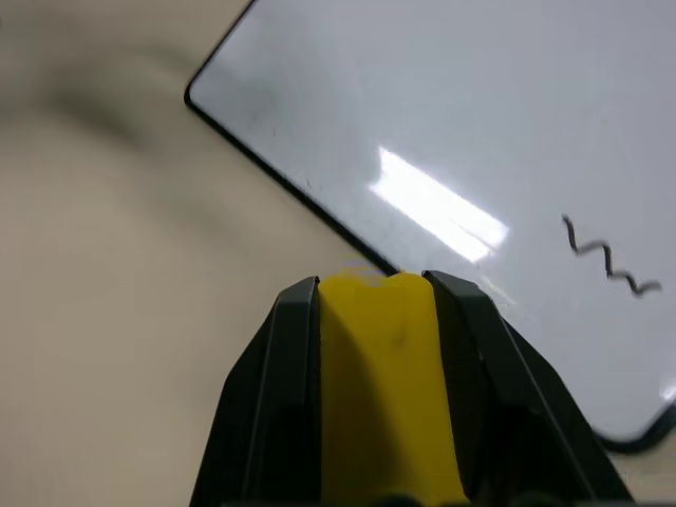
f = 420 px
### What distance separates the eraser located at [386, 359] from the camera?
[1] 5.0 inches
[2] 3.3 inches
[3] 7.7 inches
[2] 3.3 inches

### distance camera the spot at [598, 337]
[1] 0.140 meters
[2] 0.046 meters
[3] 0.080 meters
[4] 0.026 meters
[1] 0.140 meters

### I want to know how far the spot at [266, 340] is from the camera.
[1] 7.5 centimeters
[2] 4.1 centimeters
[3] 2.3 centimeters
[1] 7.5 centimeters

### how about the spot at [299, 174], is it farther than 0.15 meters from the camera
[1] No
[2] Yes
[2] Yes

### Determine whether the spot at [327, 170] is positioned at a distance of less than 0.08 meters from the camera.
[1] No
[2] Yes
[1] No

